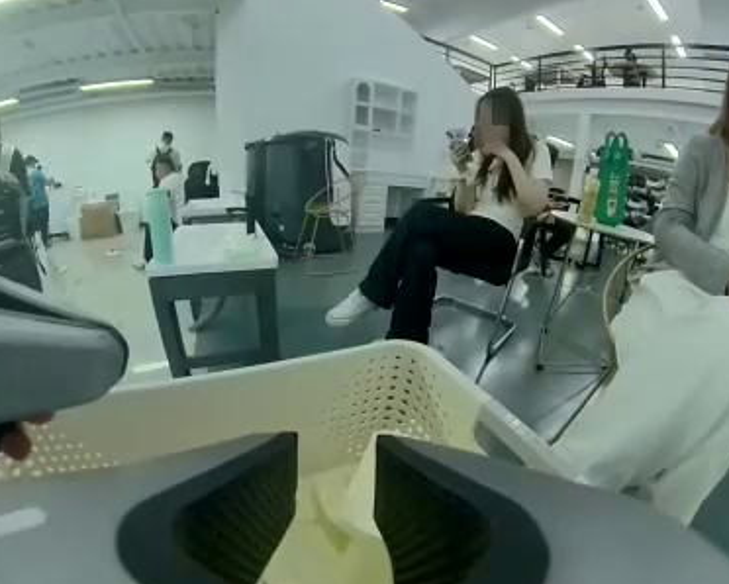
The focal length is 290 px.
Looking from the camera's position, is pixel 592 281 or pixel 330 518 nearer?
pixel 330 518

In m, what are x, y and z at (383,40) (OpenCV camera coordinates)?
(0.296, -3.202, 3.114)

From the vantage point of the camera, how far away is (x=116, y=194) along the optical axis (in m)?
3.987

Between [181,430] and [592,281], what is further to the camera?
[592,281]

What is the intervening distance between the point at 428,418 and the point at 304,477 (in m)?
0.130

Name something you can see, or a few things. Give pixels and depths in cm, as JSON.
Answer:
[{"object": "basket wall", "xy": [351, 381], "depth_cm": 23.6}]

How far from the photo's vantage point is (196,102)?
4080 millimetres

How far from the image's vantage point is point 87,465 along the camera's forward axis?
15.3 cm

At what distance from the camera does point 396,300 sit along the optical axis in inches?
46.43

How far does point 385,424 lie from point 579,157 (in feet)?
19.669

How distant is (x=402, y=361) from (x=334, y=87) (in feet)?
12.259

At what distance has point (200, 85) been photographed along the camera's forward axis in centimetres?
394.0

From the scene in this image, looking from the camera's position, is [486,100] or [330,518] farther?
[486,100]

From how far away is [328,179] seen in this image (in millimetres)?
2397

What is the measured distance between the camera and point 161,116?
12.731ft

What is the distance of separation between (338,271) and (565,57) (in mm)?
6034

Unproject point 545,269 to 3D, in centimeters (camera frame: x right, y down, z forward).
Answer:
(167.4, -20.7, 253.6)

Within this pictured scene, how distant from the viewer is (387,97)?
3.402 metres
